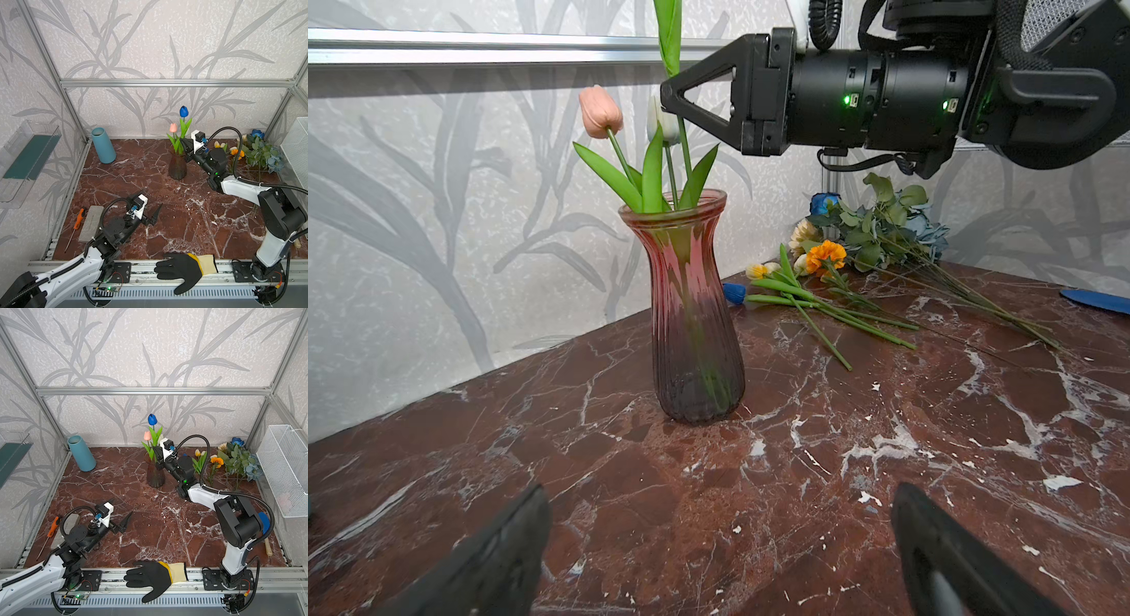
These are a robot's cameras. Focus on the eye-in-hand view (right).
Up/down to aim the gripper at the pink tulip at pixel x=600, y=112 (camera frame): up
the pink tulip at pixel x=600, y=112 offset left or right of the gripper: left: 0.10 m
